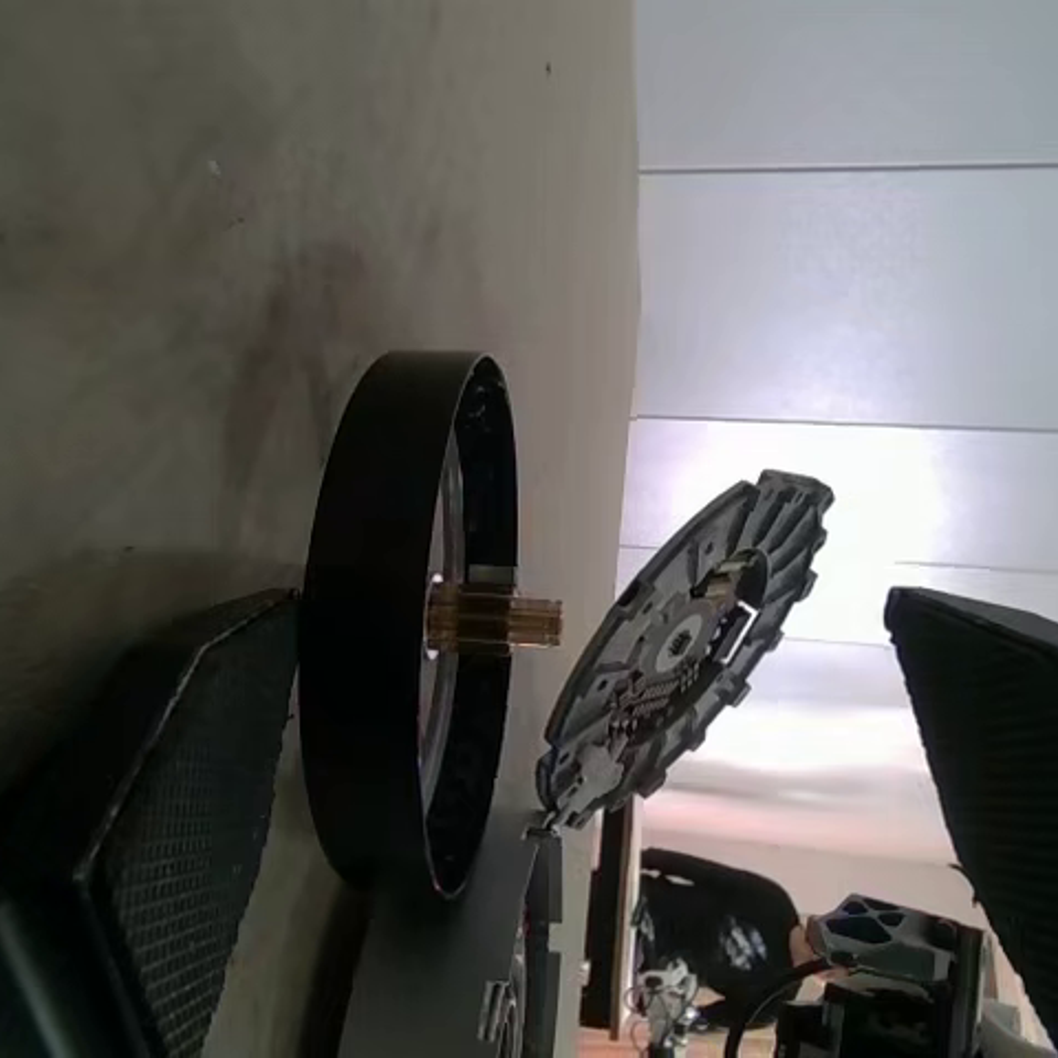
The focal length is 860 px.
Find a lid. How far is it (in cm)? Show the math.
Position in the image: (668, 660)
Edge pixels: (564, 823), (795, 476)
Apparent size = √((795 - 564)² + (823 - 476)²) = 417 px
Real size ≈ 8.8 cm
Depth = focal length · real size / apparent size = 860 · 8.8 / 417 = 18.1 cm
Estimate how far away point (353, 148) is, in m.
0.125
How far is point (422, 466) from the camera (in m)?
0.117
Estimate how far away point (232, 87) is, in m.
0.091
